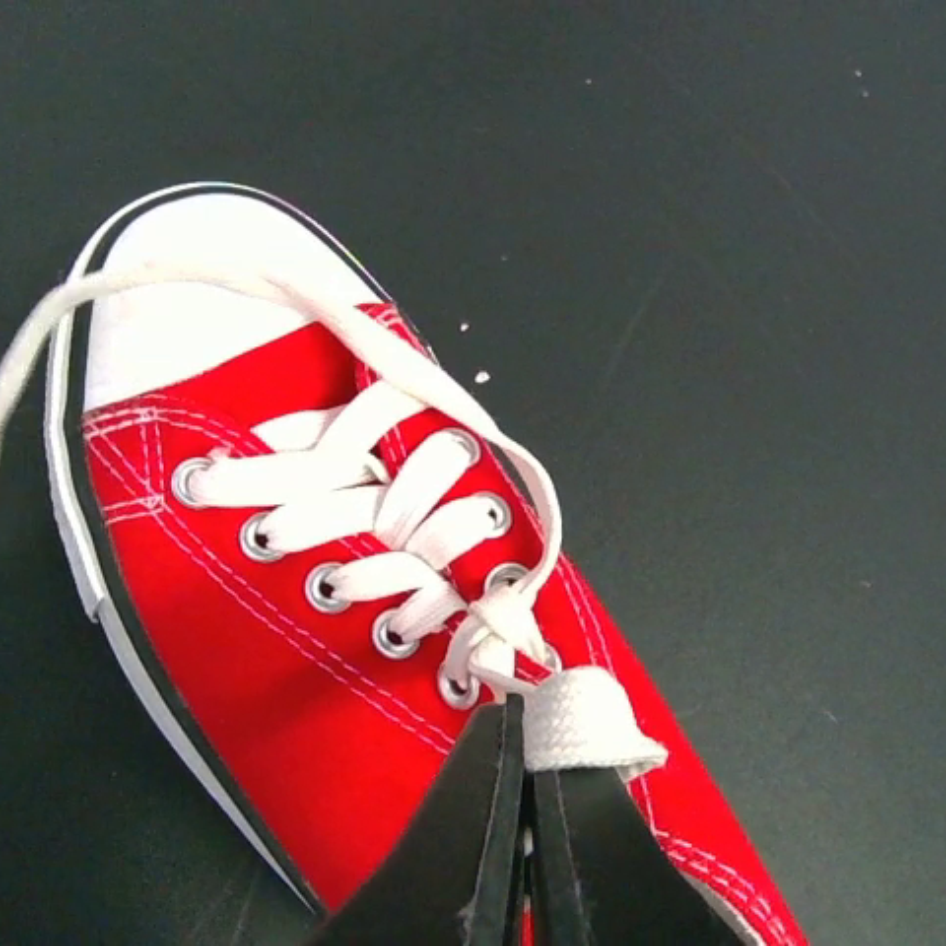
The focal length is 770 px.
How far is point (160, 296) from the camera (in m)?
0.156
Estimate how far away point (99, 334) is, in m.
0.153
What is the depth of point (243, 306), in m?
0.160
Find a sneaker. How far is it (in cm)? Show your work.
Location: (318, 570)
Edge pixels: (252, 842), (540, 468)
Apparent span = sqrt((540 - 252)**2 + (842 - 468)**2) = 472 px
Real span ~ 8.9 cm
Distance from the camera = focal length * real span / apparent span = 770 * 8.9 / 472 = 14.5 cm
